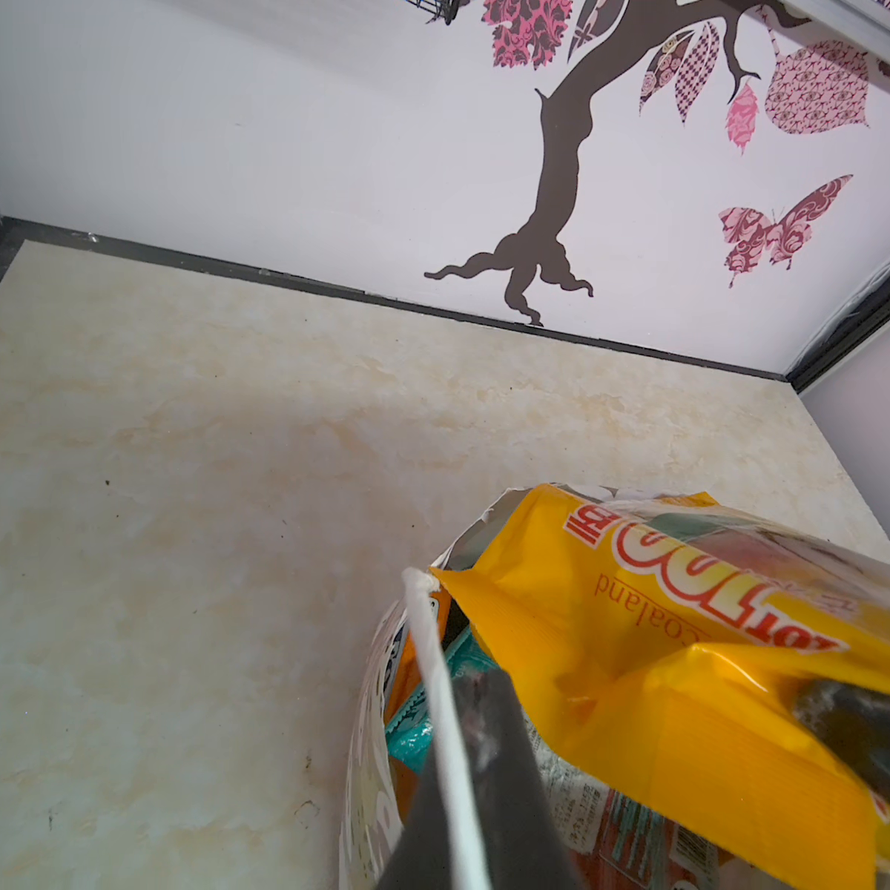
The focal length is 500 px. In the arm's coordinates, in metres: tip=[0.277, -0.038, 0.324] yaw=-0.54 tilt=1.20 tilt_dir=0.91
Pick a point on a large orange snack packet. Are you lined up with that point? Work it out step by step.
Large orange snack packet: pixel (661, 616)
Spot straight below the gripper: (314, 838)
Error right in the image ≈ 0.062 m
Error up in the image ≈ 0.030 m
Image right, in the arm's axes = (cos(yaw), sin(yaw)) = (cos(-0.54), sin(-0.54)) = (0.858, -0.514)
Image up, in the arm's axes = (-sin(yaw), cos(yaw)) = (0.514, 0.858)
Move = error right · image right + error up · image up = 0.062 · (0.858, -0.514) + 0.030 · (0.514, 0.858) = (0.069, -0.006) m
Goal = tip + move = (0.277, -0.038) + (0.069, -0.006) = (0.346, -0.044) m
Length of the move = √(0.069² + (-0.006)²) = 0.069 m
Lined up (within 0.02 m)? 0.069 ≥ 0.02, so no
